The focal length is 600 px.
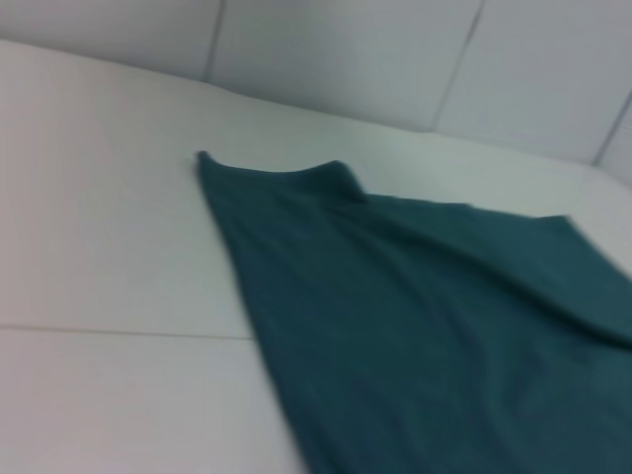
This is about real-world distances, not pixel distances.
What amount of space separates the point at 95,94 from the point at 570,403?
1.923ft

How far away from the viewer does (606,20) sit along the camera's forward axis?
103.1 cm

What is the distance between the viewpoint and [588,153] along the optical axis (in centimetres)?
116.9

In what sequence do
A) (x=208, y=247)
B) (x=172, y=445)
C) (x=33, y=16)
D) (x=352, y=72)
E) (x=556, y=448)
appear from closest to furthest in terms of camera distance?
(x=172, y=445), (x=556, y=448), (x=208, y=247), (x=33, y=16), (x=352, y=72)

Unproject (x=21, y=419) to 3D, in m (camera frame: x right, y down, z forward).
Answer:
(-0.136, 0.084, 0.287)

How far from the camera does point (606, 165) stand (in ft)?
3.850

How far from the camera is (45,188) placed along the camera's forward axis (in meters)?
0.481

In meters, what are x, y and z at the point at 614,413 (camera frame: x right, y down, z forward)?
(0.222, 0.126, 0.442)

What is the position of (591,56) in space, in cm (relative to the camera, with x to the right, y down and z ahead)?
(49.0, -32.2, 105.8)

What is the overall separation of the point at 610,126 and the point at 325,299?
93.2cm

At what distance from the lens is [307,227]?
549 millimetres

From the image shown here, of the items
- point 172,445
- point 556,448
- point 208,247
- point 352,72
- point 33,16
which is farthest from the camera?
point 352,72

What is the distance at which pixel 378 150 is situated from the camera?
84.8cm

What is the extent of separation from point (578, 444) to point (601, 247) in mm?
444

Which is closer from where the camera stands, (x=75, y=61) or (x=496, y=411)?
(x=496, y=411)

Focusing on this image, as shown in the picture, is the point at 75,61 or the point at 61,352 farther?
the point at 75,61

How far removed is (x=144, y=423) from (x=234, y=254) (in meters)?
0.185

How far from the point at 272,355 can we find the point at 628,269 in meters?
0.543

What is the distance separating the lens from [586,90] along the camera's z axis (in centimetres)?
109.1

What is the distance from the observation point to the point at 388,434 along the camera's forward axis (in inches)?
13.74

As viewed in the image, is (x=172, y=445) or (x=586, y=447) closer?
(x=172, y=445)

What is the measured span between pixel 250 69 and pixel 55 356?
0.646 m

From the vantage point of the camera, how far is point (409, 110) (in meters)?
0.996
